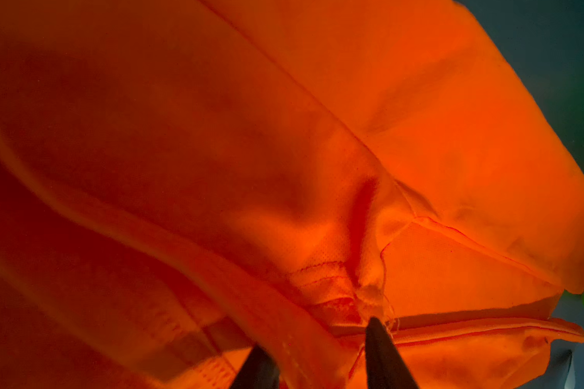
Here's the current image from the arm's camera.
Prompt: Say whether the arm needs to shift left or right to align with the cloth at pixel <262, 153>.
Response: Left.

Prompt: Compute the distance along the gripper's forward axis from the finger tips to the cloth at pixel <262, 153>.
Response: 3.0 centimetres.

